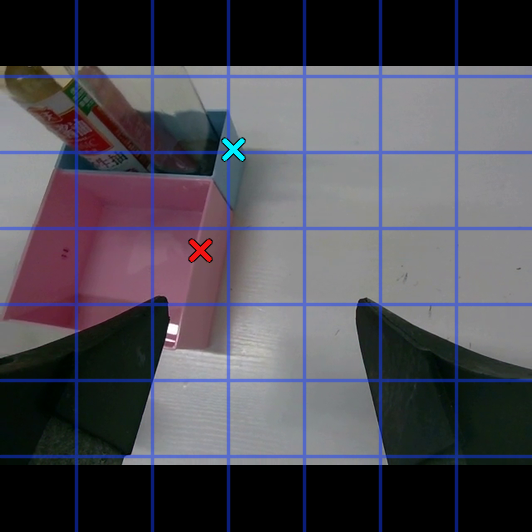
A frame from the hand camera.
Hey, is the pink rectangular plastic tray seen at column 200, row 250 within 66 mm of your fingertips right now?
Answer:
no
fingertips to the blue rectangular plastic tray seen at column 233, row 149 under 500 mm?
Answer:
yes
